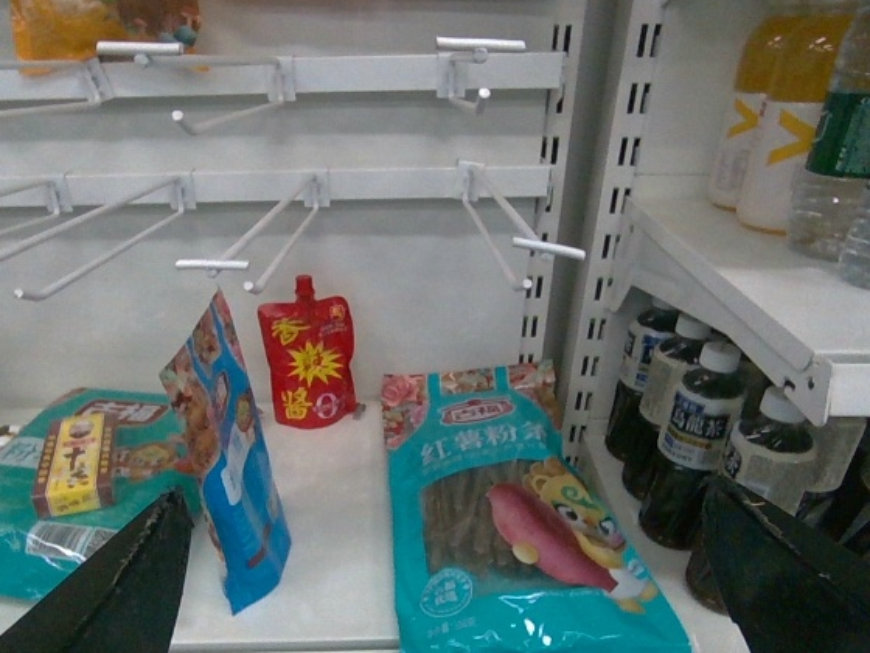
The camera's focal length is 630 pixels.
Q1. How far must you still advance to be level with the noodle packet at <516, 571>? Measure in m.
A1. About 0.253 m

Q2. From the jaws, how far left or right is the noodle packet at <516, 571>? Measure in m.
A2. 0.092 m to the right

